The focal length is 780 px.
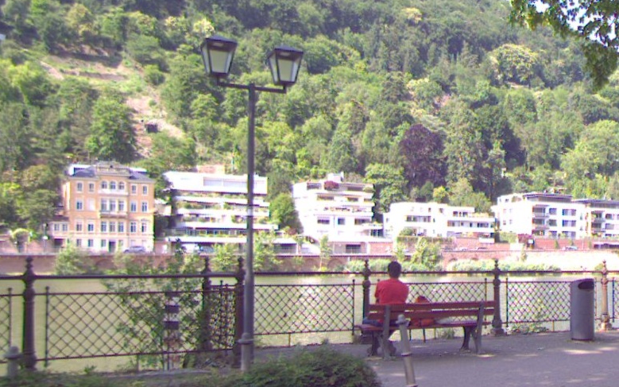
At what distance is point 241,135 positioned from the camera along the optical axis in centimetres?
968

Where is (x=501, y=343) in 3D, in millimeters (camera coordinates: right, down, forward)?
(2862, 2166, 11383)

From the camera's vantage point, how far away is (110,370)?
9.37 metres

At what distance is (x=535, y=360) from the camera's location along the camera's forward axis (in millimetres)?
9717

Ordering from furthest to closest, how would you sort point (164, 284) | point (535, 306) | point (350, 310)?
point (535, 306), point (350, 310), point (164, 284)

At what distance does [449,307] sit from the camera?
1092 cm

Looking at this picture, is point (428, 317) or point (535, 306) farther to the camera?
point (535, 306)

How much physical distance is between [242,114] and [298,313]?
354 centimetres

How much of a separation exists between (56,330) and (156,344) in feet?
5.08

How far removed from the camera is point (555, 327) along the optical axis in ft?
43.4

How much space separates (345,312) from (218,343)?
2.47 meters

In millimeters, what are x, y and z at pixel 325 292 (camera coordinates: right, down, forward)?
(275, 1493, 12503)

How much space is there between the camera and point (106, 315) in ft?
30.9

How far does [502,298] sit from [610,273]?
2629 mm

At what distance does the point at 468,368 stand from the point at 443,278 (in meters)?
4.09

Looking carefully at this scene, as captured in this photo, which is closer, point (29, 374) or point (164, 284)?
point (29, 374)

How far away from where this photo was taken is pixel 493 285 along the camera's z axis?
13.3m

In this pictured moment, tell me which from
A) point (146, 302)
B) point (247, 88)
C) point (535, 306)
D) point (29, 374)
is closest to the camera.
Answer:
point (29, 374)

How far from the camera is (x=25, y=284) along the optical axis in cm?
932

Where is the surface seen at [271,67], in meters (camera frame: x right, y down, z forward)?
(-0.41, -1.44, 9.73)

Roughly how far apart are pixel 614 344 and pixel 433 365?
3.42 m

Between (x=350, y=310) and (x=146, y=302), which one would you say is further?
(x=350, y=310)

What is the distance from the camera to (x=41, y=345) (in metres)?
9.30
